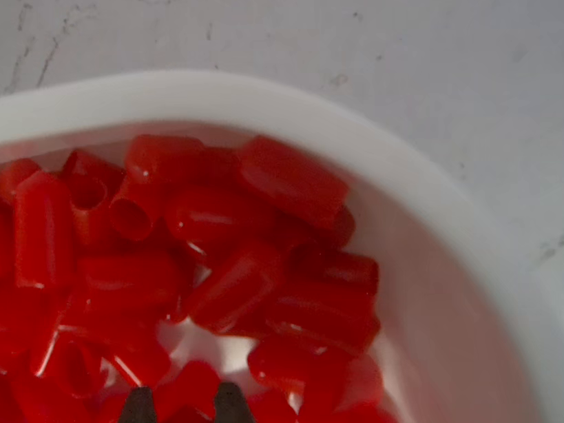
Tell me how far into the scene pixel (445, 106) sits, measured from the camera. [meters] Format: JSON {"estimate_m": 0.121}
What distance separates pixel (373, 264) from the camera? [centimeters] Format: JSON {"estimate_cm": 11.6}
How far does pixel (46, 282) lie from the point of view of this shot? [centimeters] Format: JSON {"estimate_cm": 9.8}
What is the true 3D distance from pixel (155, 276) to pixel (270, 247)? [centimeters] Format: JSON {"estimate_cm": 2.7}
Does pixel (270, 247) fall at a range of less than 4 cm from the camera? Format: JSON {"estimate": false}
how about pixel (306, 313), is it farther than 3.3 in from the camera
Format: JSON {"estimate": true}
